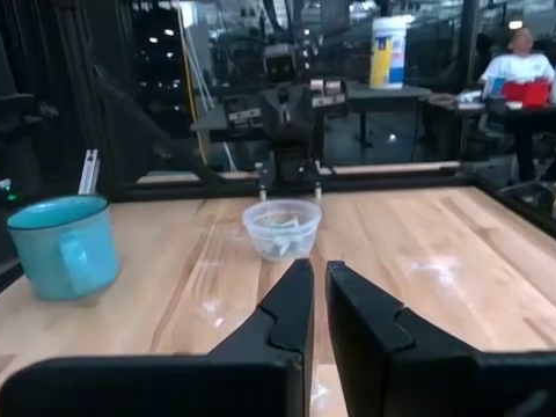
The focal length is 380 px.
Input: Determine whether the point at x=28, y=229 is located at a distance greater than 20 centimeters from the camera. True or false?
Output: True.
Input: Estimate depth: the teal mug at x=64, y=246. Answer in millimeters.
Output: Approx. 400 millimeters.
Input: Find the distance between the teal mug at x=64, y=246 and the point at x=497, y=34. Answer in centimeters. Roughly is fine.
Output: Approx. 367 centimeters.
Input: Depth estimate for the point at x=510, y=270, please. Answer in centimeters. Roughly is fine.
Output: Approx. 44 centimeters.
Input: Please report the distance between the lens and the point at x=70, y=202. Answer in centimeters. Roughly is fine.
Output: Approx. 49 centimeters.
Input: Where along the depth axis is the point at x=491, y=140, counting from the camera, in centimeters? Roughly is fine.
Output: Approx. 270 centimeters.
